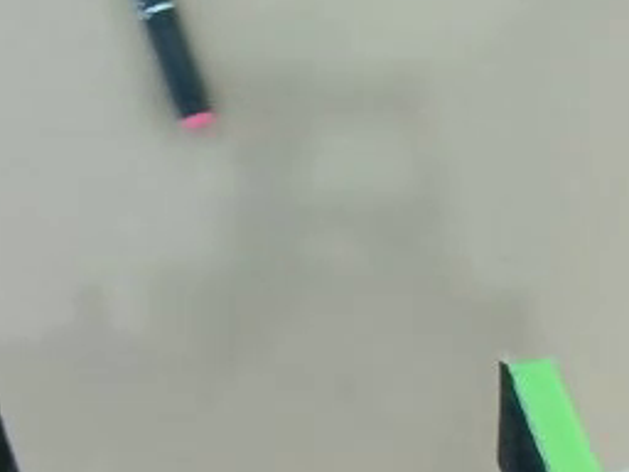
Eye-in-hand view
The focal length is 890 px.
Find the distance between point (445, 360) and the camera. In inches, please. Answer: 10.4 in
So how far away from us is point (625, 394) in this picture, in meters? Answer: 0.268 m
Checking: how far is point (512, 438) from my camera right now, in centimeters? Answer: 13.6 cm
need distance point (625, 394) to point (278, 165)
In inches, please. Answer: 5.1 in
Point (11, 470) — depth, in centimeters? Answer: 14.0 cm
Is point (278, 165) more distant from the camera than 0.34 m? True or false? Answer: false
